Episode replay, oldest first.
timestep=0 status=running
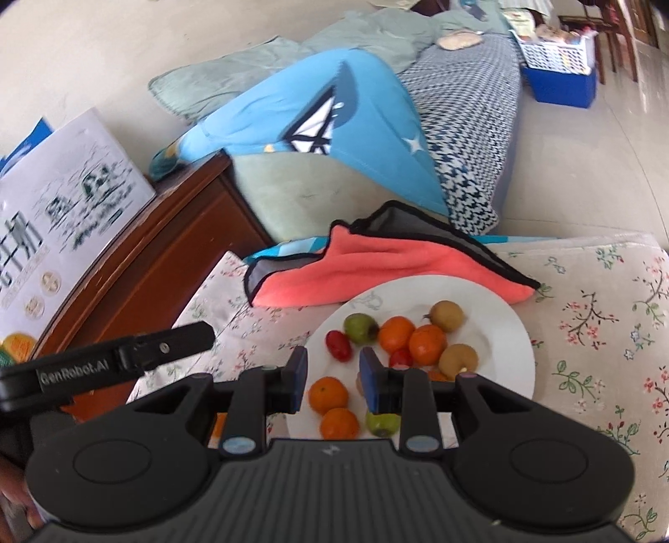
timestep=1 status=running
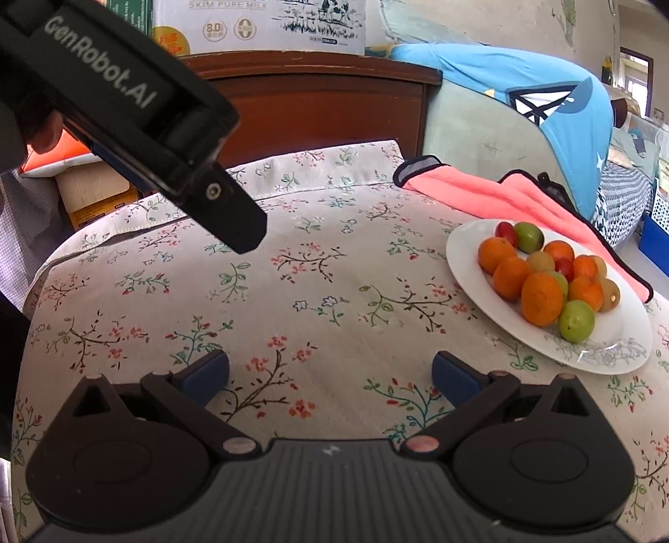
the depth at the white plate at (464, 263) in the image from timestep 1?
21.7 centimeters.

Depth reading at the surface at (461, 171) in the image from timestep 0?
37.3 centimeters.

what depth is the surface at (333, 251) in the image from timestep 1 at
24.5 centimeters.

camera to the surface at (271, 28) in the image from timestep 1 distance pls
30.3 centimeters.

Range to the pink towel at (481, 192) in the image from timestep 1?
32.6 centimeters.

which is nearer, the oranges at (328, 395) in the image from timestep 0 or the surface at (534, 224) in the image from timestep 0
The oranges at (328, 395) in the image from timestep 0.

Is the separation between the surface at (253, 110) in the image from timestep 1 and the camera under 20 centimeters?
No.

